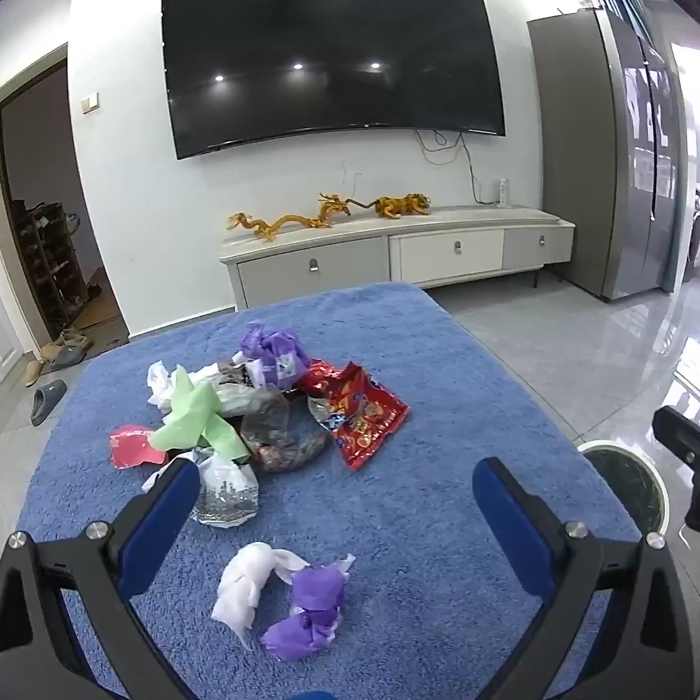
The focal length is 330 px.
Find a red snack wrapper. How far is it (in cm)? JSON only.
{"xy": [366, 414], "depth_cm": 29.0}
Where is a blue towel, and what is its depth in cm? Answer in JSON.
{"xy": [438, 608], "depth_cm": 16.0}
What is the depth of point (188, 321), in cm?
149.4
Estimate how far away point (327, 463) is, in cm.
27.0
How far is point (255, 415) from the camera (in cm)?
27.3
